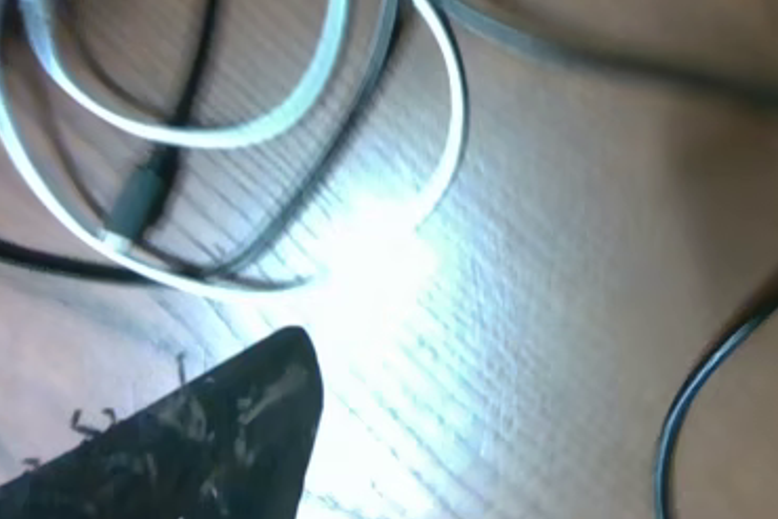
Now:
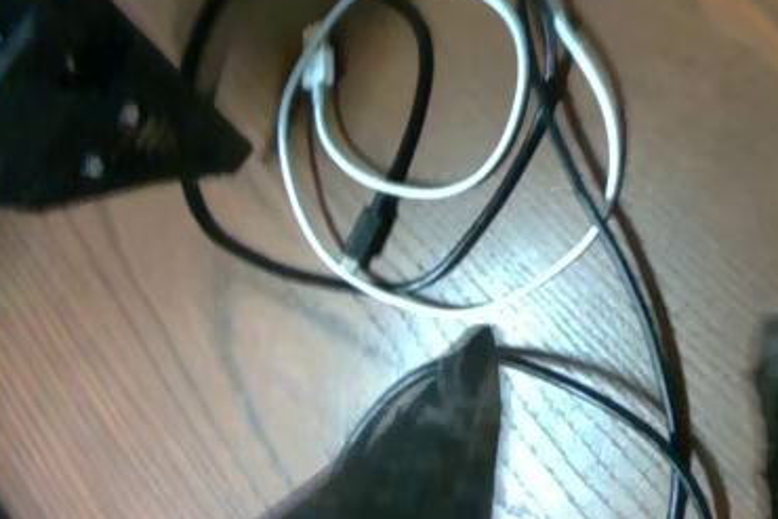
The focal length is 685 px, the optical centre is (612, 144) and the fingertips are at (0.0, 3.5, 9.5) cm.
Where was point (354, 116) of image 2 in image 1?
[109, 35]
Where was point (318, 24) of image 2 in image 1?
out of view
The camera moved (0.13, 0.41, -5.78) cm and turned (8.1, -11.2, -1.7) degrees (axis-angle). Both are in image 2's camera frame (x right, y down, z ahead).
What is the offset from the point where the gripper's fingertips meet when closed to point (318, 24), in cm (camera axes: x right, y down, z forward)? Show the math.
Match in image 1: out of view, so can't triangulate
Estimated depth ≈ 29.5 cm
Right of the camera = (x - centre x) × depth / focal length = (318 - 612) × 29.5 / 685 = -12.7 cm
Down from the camera = (y - centre y) × depth / focal length = (24 - 144) × 29.5 / 685 = -5.2 cm
Offset = (right, down, depth) - fingertips = (-12.7, -5.2, 29.5) - (0.0, 3.5, 9.5) = (-12.7, -8.7, 20.0) cm
If I closed now, would that point be between the fingertips? no
